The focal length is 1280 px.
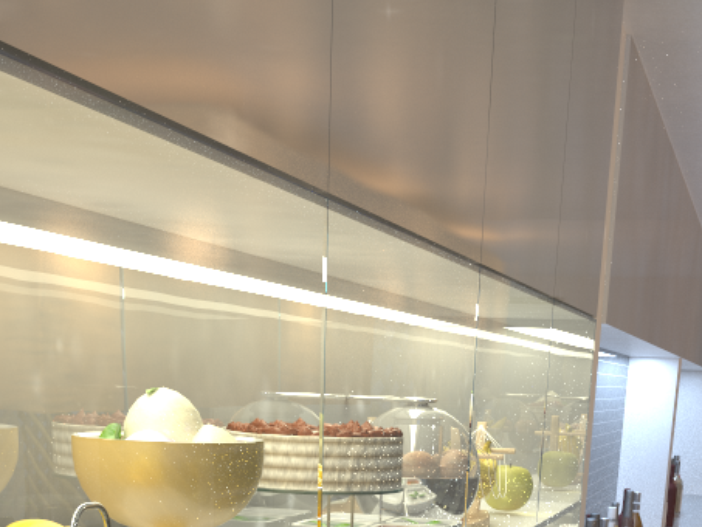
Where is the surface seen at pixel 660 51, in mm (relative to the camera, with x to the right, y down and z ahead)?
(400, -248, 1893)

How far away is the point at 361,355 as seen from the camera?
706 millimetres

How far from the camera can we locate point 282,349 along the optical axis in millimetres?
591

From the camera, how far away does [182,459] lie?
1.59ft

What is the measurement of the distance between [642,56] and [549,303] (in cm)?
72

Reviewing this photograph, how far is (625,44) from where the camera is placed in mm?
1811

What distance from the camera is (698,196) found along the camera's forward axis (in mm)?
3143

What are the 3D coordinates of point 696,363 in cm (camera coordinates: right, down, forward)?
(108, 29, 419)

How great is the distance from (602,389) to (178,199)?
2525mm

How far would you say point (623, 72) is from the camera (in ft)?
5.95

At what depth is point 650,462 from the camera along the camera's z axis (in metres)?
3.41

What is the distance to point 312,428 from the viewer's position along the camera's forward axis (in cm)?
63

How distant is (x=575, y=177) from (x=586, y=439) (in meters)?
0.45

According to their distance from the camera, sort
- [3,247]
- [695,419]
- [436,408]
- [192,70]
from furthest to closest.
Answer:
1. [695,419]
2. [436,408]
3. [192,70]
4. [3,247]

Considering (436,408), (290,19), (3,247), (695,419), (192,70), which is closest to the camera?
(3,247)

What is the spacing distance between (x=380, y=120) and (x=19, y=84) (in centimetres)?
35

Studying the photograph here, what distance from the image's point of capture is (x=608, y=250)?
180cm

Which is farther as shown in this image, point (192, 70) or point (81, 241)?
point (192, 70)

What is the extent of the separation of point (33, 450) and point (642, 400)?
3.17m

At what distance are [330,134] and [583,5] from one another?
771 millimetres

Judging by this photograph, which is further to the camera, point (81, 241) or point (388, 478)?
point (388, 478)

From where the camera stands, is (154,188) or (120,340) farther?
(154,188)

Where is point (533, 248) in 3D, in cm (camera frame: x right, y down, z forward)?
(16, -1, 119)
